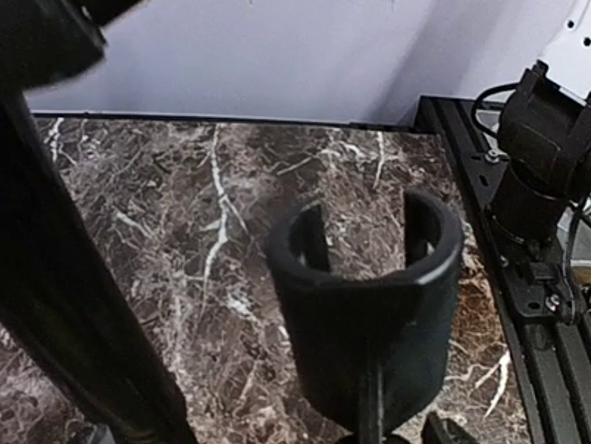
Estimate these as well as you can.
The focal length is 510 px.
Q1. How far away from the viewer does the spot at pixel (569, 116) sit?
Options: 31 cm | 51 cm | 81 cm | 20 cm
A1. 31 cm

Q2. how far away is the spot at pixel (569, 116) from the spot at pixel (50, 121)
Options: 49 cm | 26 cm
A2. 49 cm

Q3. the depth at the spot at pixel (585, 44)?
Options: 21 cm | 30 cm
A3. 30 cm

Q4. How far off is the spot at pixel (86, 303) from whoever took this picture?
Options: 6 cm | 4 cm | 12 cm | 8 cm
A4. 12 cm

